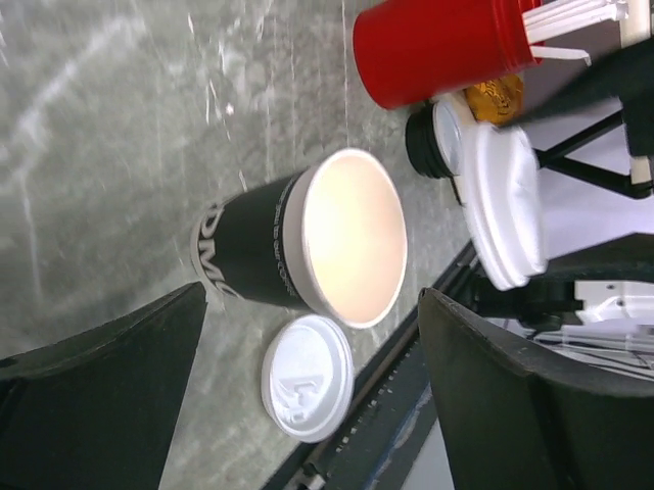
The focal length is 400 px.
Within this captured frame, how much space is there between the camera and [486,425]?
3.36 inches

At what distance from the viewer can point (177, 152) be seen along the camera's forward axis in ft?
0.799

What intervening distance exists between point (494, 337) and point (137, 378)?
8.7cm

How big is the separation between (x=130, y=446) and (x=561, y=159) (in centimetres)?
67.0

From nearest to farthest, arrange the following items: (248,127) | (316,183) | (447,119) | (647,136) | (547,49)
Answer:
1. (316,183)
2. (647,136)
3. (248,127)
4. (547,49)
5. (447,119)

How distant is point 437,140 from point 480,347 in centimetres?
39.2

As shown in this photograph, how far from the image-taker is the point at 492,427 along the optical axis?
8.3 centimetres

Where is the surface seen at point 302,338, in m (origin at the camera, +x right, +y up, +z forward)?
(-0.018, -0.071, 0.314)

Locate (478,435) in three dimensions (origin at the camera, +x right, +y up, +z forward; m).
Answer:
(0.035, -0.043, 0.090)

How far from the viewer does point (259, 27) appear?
300 millimetres

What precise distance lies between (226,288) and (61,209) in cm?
9.6

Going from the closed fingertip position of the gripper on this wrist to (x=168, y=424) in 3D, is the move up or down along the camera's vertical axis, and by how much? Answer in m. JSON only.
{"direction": "down", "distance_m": 0.035}

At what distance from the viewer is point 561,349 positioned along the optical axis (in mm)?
806

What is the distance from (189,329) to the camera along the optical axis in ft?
0.438

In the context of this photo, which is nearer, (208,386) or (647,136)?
(647,136)

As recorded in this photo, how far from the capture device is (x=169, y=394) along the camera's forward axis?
117 mm

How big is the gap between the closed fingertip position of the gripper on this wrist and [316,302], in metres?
0.032

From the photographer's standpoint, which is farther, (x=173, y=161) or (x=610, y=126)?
(x=610, y=126)

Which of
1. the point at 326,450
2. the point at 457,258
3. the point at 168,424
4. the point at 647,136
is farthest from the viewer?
the point at 457,258

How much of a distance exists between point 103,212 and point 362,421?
295 mm

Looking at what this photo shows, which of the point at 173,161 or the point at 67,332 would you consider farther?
the point at 173,161

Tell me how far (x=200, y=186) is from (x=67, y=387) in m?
0.198

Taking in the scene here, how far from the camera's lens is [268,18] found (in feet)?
1.012

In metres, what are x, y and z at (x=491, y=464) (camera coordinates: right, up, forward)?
(0.035, -0.046, 0.084)

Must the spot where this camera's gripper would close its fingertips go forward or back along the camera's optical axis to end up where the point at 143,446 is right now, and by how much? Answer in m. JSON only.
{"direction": "back", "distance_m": 0.048}

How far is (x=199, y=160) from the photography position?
0.839 ft

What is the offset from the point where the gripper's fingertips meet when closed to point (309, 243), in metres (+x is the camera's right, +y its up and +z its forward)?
(-0.001, 0.019, 0.021)
